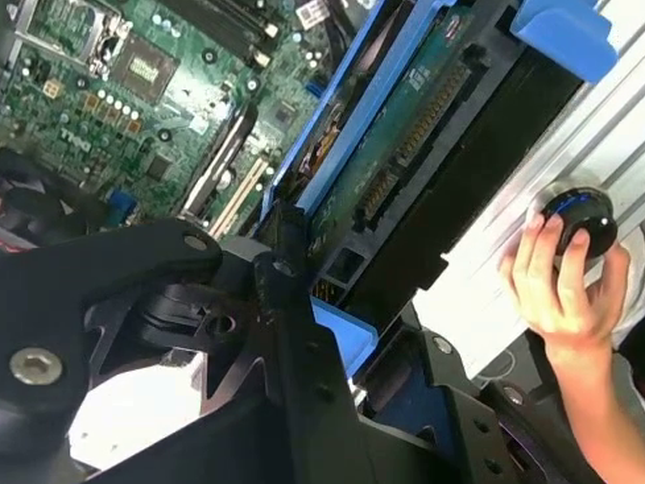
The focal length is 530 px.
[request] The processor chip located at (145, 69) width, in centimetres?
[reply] 4.1 cm
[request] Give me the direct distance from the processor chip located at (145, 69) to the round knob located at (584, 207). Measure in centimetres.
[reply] 37.8 cm
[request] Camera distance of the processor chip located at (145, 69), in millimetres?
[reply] 407 mm
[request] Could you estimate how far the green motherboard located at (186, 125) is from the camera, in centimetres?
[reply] 43.2 cm
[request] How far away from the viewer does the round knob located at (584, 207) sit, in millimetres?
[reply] 441 mm
